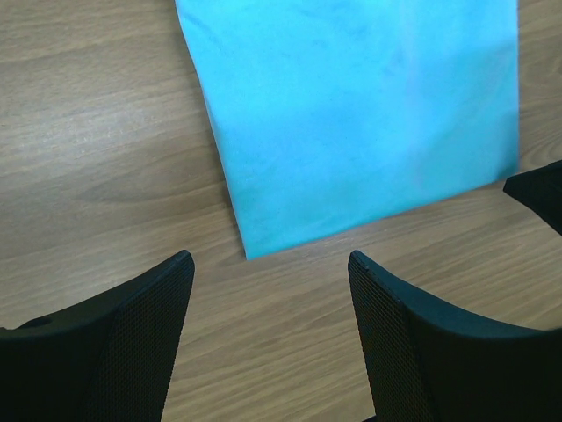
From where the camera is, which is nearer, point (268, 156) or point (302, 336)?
point (268, 156)

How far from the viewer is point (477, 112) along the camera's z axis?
0.257 meters

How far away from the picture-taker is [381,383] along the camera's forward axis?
0.104 meters

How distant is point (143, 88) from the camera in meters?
0.203

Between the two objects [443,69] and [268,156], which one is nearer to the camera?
[268,156]

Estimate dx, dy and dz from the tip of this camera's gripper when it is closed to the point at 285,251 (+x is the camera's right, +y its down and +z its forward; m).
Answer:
(0.008, 0.008, 0.100)

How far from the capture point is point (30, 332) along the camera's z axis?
6.3 centimetres

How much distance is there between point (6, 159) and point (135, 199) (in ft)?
0.232

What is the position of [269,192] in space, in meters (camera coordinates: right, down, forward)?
(-0.009, -0.014, 0.224)

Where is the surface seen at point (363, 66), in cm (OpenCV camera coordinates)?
(5.3, -9.8, 22.6)

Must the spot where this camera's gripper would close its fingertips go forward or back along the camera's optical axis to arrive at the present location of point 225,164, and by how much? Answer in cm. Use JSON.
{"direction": "forward", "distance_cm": 6.4}

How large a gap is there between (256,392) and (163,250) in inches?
5.32

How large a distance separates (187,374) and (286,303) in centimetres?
8.7

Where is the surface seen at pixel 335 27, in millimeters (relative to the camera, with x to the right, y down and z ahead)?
(33, -119, 217)

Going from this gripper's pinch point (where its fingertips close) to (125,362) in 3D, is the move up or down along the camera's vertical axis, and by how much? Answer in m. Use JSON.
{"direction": "down", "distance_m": 0.019}

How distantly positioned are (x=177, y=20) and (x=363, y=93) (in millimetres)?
124

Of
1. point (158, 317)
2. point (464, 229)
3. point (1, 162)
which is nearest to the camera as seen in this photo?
point (158, 317)

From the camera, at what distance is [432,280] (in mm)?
291

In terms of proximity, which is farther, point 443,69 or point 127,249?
point 443,69

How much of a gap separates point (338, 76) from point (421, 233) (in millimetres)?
141

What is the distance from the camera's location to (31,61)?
7.31 inches

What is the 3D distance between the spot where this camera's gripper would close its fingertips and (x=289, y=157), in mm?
93

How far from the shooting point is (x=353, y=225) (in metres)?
0.245

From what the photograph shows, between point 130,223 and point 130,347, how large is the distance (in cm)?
14.1

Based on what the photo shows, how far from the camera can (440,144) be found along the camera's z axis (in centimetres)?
25.2

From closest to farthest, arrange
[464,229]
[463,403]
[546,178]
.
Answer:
[463,403]
[546,178]
[464,229]

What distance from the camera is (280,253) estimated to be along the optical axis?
0.813ft
